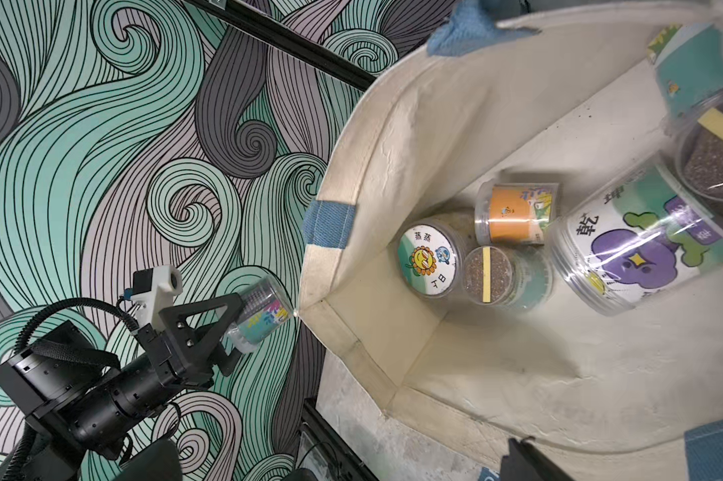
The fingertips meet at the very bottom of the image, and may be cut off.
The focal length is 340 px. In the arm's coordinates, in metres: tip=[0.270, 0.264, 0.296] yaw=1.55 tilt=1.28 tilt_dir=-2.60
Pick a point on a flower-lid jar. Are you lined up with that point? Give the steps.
Flower-lid jar: at (428, 258)
Spot straight below the gripper: (334, 463)
Error right in the picture: about -0.134 m (measured parallel to the ground, though from here the point appears right of the landing spot)
Error up in the picture: about 0.182 m
Picture right, in the arm's axes = (cos(yaw), sin(yaw)) = (cos(1.55), sin(1.55)) = (0.021, 1.000)
Picture up, in the arm's axes = (-sin(yaw), cos(yaw)) = (-1.000, 0.021)
Move = error right * picture right + error up * picture up = -0.134 * (0.021, 1.000) + 0.182 * (-1.000, 0.021) = (-0.185, -0.130) m
New position = tip + move = (0.270, 0.264) + (-0.185, -0.130) = (0.085, 0.134) m
Length of the move = sqrt((-0.185)^2 + (-0.130)^2) = 0.226 m
Lined up (within 0.02 m)? 0.226 >= 0.02, so no
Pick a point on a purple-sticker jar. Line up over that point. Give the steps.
Purple-sticker jar: at (643, 245)
Spot straight below the gripper: (334, 463)
Error right in the picture: about 0.028 m
Error up in the picture: about 0.120 m
Picture right, in the arm's axes = (cos(yaw), sin(yaw)) = (cos(1.55), sin(1.55)) = (0.021, 1.000)
Picture up, in the arm's axes = (-sin(yaw), cos(yaw)) = (-1.000, 0.021)
Move = error right * picture right + error up * picture up = 0.028 * (0.021, 1.000) + 0.120 * (-1.000, 0.021) = (-0.119, 0.031) m
New position = tip + move = (0.270, 0.264) + (-0.119, 0.031) = (0.151, 0.295) m
Length of the move = sqrt((-0.119)^2 + 0.031^2) = 0.123 m
Lined up to begin with (within 0.02 m)? 0.123 >= 0.02, so no
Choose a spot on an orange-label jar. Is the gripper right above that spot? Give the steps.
Orange-label jar: at (513, 217)
Spot straight below the gripper: (334, 463)
Error right in the picture: about -0.054 m (measured parallel to the ground, though from here the point appears right of the landing spot)
Error up in the picture: about 0.194 m
Picture right, in the arm's axes = (cos(yaw), sin(yaw)) = (cos(1.55), sin(1.55)) = (0.021, 1.000)
Picture up, in the arm's axes = (-sin(yaw), cos(yaw)) = (-1.000, 0.021)
Move = error right * picture right + error up * picture up = -0.054 * (0.021, 1.000) + 0.194 * (-1.000, 0.021) = (-0.195, -0.050) m
New position = tip + move = (0.270, 0.264) + (-0.195, -0.050) = (0.075, 0.214) m
Length of the move = sqrt((-0.195)^2 + (-0.050)^2) = 0.201 m
Lined up (within 0.02 m)? 0.201 >= 0.02, so no
